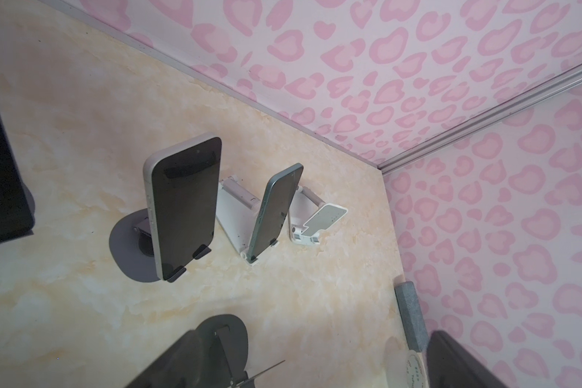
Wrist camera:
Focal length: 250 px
Q: If I'm facing the camera, should I look to my left or right of the white-edged phone at pixel (183, 208) to find the teal phone at pixel (275, 212)?
[A] right
[B] left
A: [B] left
Q: If the gripper slid straight sideways into the white-edged phone at pixel (183, 208), which side of the white-edged phone at pixel (183, 208), as the camera sees it, would not take the hit, right or left?
[A] right
[B] left
A: [B] left
Q: To make the teal phone at pixel (275, 212) as far from the camera as the white-edged phone at pixel (183, 208), which way would the teal phone at pixel (275, 212) need to move, toward the camera or away from the camera?
[A] toward the camera
[B] away from the camera
A: [A] toward the camera
